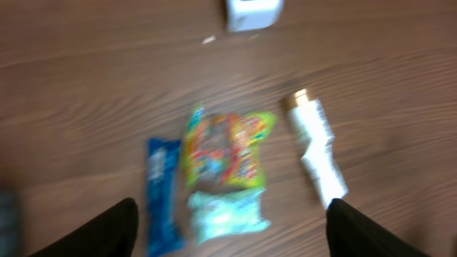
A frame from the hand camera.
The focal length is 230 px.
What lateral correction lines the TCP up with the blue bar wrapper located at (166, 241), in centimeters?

Probably 9.7 centimeters left.

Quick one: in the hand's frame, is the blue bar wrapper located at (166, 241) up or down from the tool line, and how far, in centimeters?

Move the gripper 23.9 centimeters down.

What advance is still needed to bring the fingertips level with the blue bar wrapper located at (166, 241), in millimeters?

Still 171 millimeters.

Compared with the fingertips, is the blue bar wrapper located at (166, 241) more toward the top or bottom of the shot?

The blue bar wrapper located at (166, 241) is closer to the bottom edge than the fingertips.

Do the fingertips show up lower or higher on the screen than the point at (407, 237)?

In the camera image, the fingertips appear higher than the point at (407, 237).

